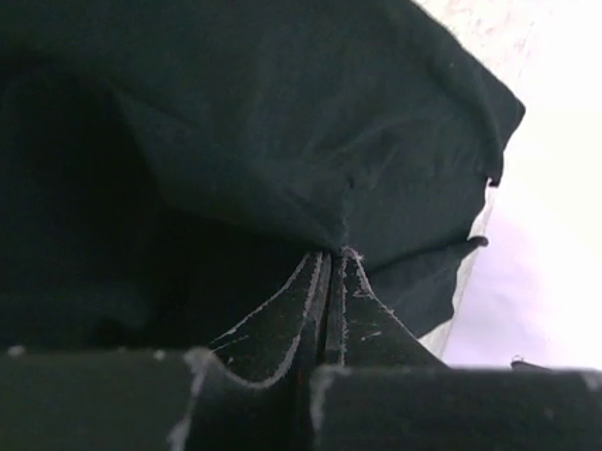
The photo places the surface at <95, 127> at a depth of 15.7 centimetres.
Of the surface at <168, 123> and the surface at <436, 75>, the shallower in depth is the surface at <168, 123>.
The surface at <365, 439> is at a depth of 3.1 centimetres.
The distance from the camera to the surface at <353, 137> comes out to 29.6 centimetres.
Judging by eye, the surface at <361, 134> is 30.0 centimetres from the camera.
The distance between the lens and the surface at <191, 48> is 17.7 centimetres.
